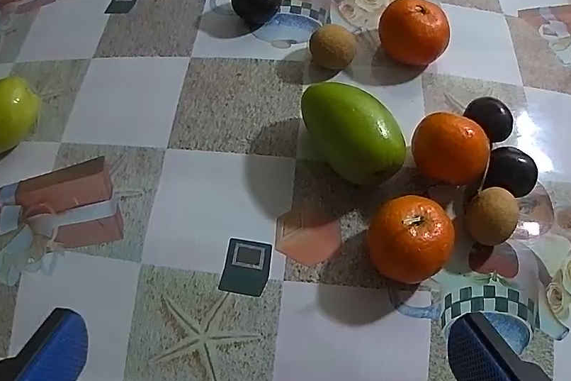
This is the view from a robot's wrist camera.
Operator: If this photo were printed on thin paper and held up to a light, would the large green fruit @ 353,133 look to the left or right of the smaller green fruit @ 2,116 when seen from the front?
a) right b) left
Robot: a
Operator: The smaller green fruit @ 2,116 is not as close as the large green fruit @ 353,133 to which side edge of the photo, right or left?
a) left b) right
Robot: b
